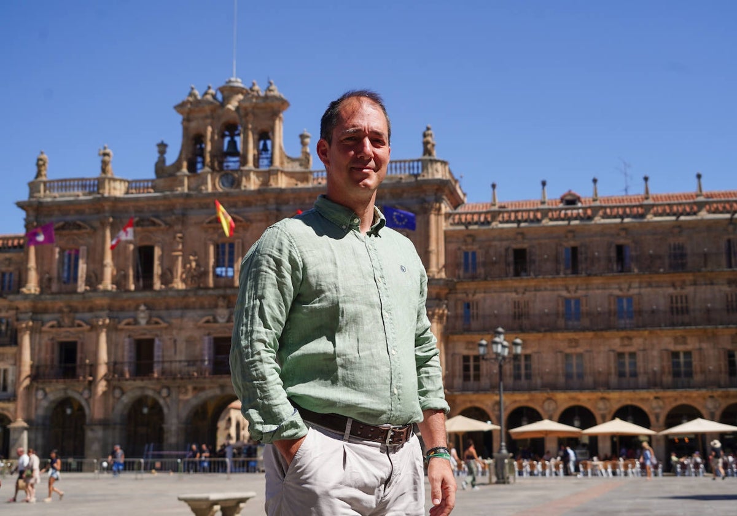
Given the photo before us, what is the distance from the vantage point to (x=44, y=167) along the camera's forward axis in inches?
2021

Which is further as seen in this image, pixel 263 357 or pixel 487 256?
pixel 487 256

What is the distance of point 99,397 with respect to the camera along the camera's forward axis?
155ft

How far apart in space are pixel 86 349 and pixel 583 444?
24566 millimetres

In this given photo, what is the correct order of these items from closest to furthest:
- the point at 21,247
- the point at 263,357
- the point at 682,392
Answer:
the point at 263,357 → the point at 682,392 → the point at 21,247

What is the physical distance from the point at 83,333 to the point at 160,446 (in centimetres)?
683

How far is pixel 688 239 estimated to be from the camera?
155 ft

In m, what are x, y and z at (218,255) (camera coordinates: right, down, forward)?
(-7.41, -0.14, 48.56)

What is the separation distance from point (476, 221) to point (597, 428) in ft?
42.7

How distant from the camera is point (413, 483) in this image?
148 inches

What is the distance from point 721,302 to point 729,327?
1389 mm

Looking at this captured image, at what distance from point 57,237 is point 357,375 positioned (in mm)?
48800

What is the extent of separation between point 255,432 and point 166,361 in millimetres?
45741

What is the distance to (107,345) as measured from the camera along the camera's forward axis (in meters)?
48.5

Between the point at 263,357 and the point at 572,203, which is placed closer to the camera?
the point at 263,357

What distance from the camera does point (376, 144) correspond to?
12.6 ft

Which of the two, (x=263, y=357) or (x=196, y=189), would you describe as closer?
(x=263, y=357)

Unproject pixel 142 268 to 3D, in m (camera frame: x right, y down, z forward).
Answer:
(-11.50, 0.51, 50.00)

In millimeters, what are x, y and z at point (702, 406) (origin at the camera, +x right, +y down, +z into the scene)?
(15310, 6831, 45125)

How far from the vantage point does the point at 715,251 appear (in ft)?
154

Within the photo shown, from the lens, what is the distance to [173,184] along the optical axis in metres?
49.6

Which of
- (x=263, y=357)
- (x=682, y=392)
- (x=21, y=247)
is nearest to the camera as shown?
(x=263, y=357)

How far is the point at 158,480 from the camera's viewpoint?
3681 centimetres
